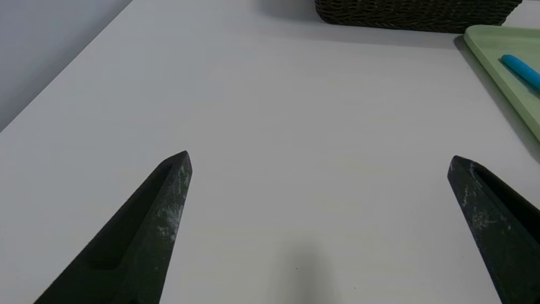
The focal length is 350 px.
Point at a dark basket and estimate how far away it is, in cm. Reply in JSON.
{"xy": [433, 4], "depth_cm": 40.9}
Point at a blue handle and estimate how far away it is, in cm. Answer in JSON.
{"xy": [517, 66], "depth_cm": 36.5}
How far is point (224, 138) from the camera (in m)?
0.272
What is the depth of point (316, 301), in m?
0.182
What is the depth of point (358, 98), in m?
0.321
